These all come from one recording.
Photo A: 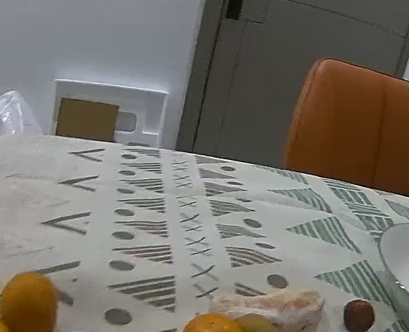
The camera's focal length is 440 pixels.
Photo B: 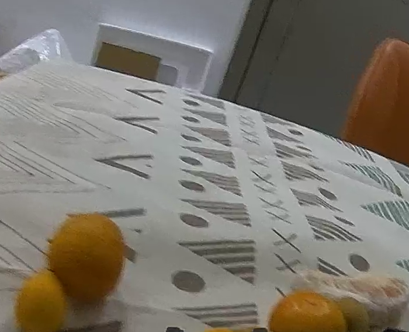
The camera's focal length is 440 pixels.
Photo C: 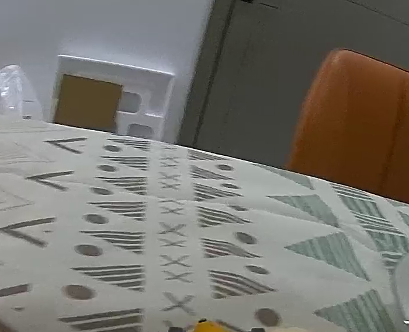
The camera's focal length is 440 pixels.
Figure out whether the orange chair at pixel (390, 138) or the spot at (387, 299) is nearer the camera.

The spot at (387, 299).

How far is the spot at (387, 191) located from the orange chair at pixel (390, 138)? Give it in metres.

Approx. 0.11 metres.

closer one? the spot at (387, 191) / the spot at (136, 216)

The spot at (136, 216).

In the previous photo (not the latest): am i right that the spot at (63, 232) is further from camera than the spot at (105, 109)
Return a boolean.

False

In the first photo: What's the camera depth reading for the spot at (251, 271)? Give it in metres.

Approx. 0.34 metres.

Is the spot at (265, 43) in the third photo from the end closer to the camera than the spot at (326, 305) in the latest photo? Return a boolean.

False

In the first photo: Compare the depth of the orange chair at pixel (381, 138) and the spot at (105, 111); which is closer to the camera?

The orange chair at pixel (381, 138).

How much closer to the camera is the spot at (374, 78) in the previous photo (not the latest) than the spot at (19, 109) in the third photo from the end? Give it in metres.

0.86 metres.

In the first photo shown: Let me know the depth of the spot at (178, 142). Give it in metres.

Approx. 1.83 metres.

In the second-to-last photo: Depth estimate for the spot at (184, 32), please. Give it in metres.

Approx. 1.65 metres.

